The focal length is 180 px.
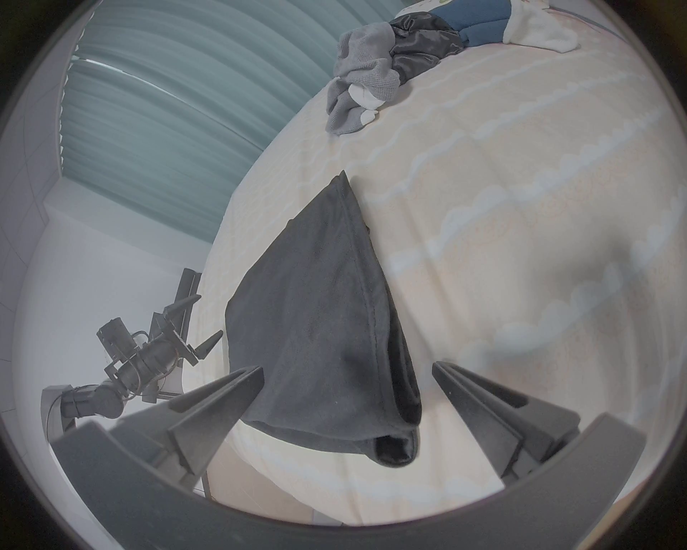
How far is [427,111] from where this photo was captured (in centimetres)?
16.3

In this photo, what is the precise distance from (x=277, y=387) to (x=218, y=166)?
1973 millimetres

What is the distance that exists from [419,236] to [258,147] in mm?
1745

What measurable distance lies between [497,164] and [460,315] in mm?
115

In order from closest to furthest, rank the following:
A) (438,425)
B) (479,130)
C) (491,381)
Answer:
(491,381) → (438,425) → (479,130)

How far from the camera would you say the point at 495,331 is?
0.079 metres

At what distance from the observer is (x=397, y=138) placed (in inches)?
7.10

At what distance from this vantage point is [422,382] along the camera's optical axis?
0.313 feet

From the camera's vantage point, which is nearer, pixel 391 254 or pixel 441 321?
pixel 441 321

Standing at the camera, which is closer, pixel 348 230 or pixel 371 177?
pixel 348 230

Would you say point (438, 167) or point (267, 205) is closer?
point (438, 167)

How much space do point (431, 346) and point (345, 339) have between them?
5.7 centimetres

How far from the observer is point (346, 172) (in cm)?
22.2

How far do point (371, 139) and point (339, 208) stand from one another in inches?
5.15

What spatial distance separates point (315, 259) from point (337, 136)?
256mm

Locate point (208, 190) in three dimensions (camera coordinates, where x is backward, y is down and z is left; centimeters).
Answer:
(-155.3, -88.0, 139.9)

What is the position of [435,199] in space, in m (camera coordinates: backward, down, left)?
(-0.127, -0.058, -0.070)

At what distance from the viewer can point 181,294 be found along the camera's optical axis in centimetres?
179.3

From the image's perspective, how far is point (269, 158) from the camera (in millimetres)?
731

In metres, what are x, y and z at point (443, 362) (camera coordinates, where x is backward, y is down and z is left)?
(-0.087, 0.047, -0.053)

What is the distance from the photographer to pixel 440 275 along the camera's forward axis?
0.110 metres

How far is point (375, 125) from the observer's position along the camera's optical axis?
0.222m

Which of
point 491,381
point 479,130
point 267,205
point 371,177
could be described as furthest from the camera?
point 267,205
